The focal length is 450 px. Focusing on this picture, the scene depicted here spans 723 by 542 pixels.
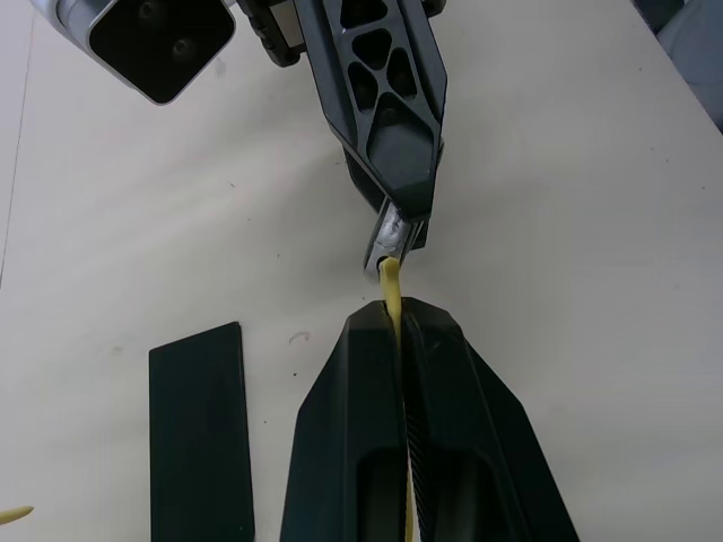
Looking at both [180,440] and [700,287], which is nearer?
[700,287]

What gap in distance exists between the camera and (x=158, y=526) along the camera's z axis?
205 mm

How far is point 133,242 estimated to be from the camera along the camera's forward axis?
287mm

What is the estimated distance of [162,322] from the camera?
0.829ft

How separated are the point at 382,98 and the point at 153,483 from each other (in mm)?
213

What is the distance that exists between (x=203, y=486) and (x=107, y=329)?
12.4cm

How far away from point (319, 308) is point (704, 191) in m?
0.16

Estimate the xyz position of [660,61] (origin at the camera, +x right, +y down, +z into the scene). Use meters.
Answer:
(0.128, -0.087, 0.181)

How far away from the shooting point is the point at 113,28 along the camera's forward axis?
0.13 m

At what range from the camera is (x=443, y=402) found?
0.06m

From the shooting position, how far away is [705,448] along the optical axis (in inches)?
5.28

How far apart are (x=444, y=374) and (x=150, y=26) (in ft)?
0.44

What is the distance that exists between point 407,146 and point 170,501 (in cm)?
20.2

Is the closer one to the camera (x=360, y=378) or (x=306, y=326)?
(x=360, y=378)

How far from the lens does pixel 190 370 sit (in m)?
0.23

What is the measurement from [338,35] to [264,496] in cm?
18.1

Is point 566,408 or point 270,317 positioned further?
point 270,317

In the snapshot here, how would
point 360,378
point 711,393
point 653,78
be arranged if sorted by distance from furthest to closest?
point 653,78 > point 711,393 > point 360,378

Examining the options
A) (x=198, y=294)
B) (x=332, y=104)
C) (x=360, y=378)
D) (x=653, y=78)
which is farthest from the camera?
(x=198, y=294)

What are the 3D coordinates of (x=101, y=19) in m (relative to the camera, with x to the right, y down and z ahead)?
(-0.073, -0.072, 0.126)

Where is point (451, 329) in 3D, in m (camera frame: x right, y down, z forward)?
(0.017, 0.011, 0.077)

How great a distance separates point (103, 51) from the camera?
13.2 centimetres

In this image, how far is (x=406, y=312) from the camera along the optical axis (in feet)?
0.28
